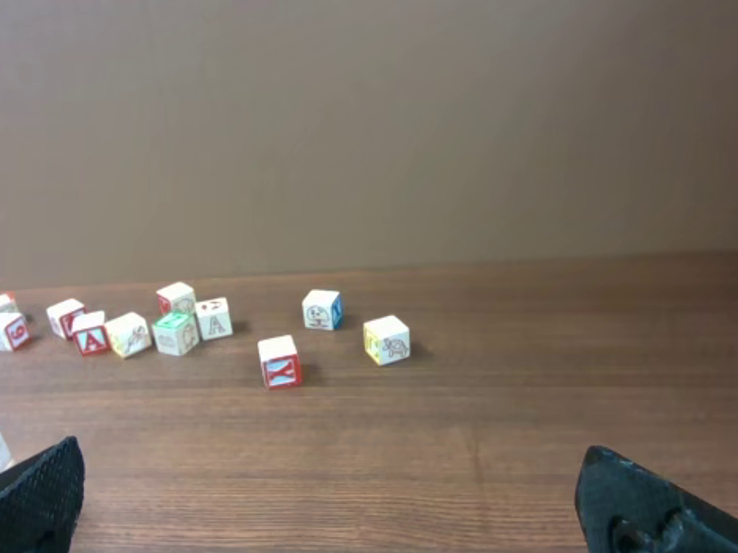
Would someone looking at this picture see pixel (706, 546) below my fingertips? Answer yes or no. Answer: Yes.
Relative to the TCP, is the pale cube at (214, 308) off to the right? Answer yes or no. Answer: No.
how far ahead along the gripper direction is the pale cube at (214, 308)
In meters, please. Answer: 0.383
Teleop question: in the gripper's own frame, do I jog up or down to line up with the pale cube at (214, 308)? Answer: down
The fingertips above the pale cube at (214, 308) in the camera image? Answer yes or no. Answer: No.
